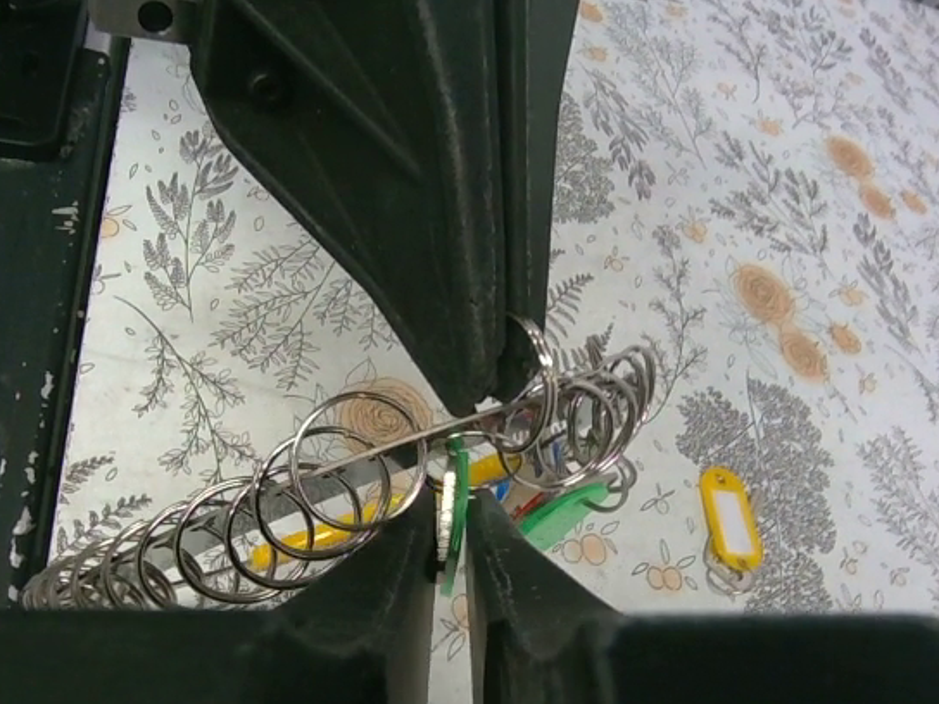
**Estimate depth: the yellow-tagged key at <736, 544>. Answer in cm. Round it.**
Its depth is about 29 centimetres.

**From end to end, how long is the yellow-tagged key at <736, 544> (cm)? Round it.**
5 centimetres, roughly.

